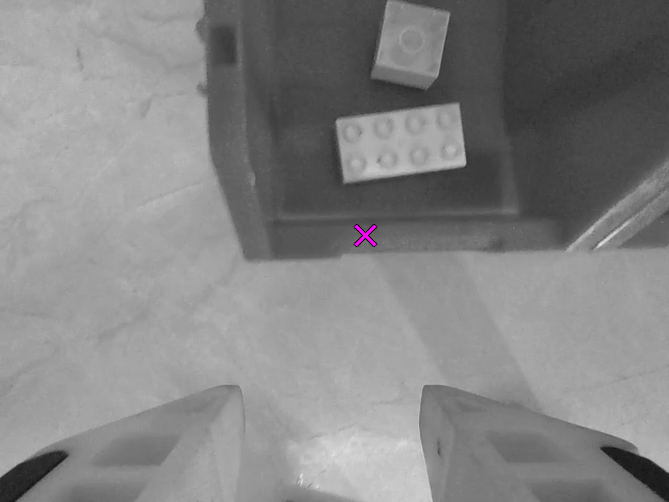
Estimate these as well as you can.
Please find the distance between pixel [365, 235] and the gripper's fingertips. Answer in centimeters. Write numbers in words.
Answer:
Nine centimetres.
